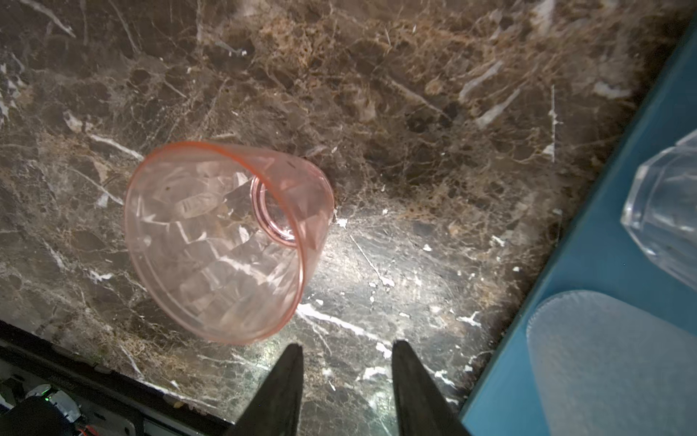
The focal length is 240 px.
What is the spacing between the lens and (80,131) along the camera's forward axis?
183 millimetres

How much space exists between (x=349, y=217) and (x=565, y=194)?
11.9cm

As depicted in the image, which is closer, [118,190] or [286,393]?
[286,393]

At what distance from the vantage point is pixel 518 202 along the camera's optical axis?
135 mm

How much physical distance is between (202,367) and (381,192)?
22.5cm

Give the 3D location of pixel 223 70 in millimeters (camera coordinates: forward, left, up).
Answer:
(149, 76, 83)

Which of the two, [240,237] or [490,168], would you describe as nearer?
[490,168]

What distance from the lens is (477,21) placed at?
0.118m

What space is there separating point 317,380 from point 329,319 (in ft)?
0.192

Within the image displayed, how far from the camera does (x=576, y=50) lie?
11.3 cm

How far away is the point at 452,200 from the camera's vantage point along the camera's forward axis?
5.58 inches

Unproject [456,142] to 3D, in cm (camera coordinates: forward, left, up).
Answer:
(13.3, -6.0, 3.8)

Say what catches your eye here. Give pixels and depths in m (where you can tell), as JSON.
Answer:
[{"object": "frosted tumbler", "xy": [603, 362], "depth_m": 0.095}, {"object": "small pinkish see-through tumbler", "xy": [223, 241]}]

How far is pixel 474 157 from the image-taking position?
134 millimetres

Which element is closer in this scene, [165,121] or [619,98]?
[619,98]

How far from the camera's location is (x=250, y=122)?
154 millimetres

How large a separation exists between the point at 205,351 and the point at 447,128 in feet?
0.839

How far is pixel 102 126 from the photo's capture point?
178mm
